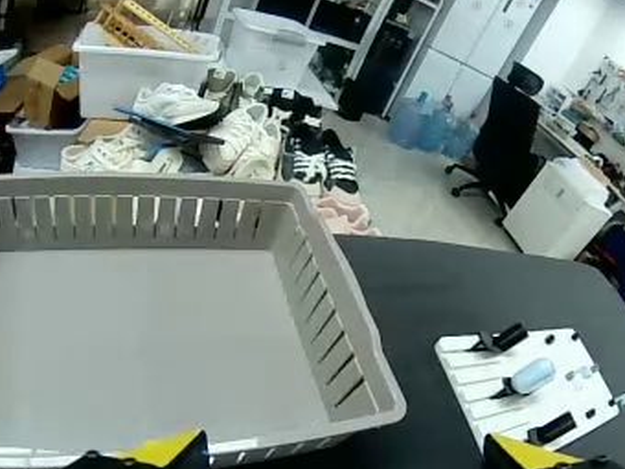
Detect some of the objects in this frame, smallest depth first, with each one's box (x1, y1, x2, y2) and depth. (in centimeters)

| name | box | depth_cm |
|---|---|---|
| white plastic board | [436, 329, 619, 451] | 38.7 |
| white plastic bin | [72, 22, 221, 120] | 74.0 |
| white sneaker | [132, 83, 221, 125] | 77.6 |
| white sneaker | [228, 120, 281, 180] | 81.9 |
| white sneaker | [202, 103, 267, 175] | 84.8 |
| white sneaker | [204, 68, 237, 105] | 100.0 |
| white sneaker | [241, 72, 265, 103] | 110.9 |
| white plastic bin | [224, 9, 325, 88] | 114.9 |
| black office chair | [445, 64, 542, 224] | 252.6 |
| blue water jug | [390, 92, 432, 149] | 282.6 |

